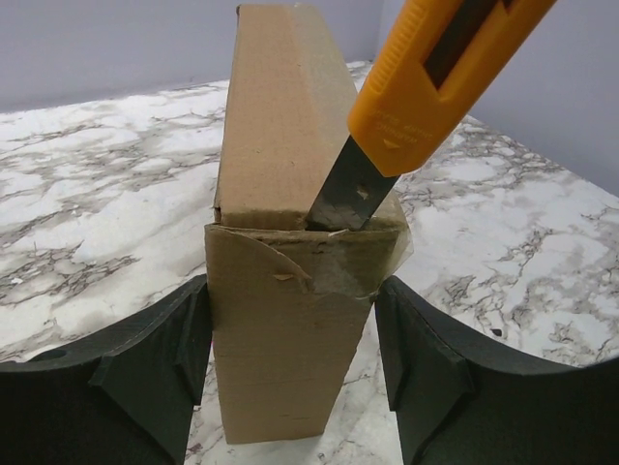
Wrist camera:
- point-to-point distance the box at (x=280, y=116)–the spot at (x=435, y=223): 29.7 cm
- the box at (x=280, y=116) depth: 15.8 cm
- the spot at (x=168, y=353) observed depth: 9.7 cm
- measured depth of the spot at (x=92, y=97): 54.0 cm
